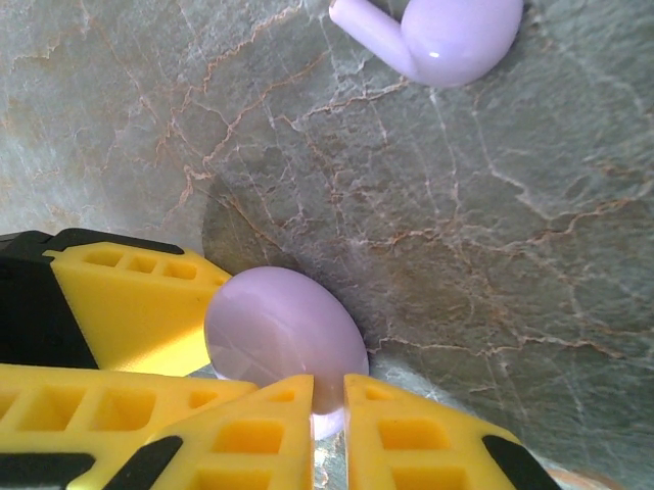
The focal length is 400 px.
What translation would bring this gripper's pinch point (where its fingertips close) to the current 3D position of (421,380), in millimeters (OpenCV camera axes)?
(22, -2, 3)

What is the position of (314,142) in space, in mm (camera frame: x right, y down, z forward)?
(-4, -23, 91)

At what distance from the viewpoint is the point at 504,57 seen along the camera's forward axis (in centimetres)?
6.1

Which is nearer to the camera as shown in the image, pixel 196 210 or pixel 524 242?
pixel 524 242

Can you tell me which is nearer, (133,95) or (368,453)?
(368,453)

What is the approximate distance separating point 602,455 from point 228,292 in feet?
0.284

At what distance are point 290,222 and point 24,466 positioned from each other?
2.78 inches

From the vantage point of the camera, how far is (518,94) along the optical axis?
62 millimetres

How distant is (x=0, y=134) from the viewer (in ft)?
0.834

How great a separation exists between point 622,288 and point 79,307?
5.14 inches

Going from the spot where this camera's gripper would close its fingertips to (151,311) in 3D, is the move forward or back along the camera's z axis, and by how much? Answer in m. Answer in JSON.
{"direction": "forward", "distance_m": 0.024}

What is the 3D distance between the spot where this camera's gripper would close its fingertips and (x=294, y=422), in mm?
27

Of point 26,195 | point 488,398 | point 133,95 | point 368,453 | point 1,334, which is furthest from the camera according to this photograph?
point 26,195

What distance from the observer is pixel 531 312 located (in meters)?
0.073

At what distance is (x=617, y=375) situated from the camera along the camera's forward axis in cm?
6.7

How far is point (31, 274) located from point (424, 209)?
10.8 cm

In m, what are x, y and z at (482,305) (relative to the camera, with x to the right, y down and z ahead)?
(0.030, 0.013, 0.079)

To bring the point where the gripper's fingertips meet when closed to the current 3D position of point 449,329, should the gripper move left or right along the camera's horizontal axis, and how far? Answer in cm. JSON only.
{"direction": "right", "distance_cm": 2.5}

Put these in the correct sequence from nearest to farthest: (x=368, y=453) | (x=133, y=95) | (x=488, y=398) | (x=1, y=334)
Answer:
(x=368, y=453), (x=488, y=398), (x=1, y=334), (x=133, y=95)

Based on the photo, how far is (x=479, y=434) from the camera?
0.208 ft

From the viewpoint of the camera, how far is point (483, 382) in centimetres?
8.5

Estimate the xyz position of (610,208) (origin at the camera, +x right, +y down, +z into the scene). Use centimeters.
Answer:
(4.2, -0.5, 5.9)

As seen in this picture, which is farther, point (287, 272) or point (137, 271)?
point (137, 271)

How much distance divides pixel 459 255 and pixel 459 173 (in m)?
0.016

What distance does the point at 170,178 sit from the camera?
0.453 feet

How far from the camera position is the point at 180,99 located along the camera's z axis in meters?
0.118
